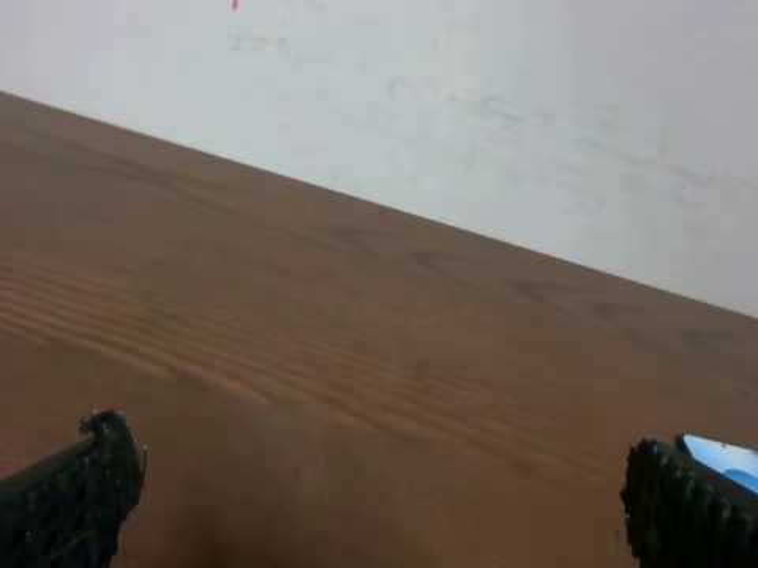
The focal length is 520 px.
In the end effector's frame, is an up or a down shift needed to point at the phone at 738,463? Down.
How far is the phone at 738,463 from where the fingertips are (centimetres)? 40.4 cm.
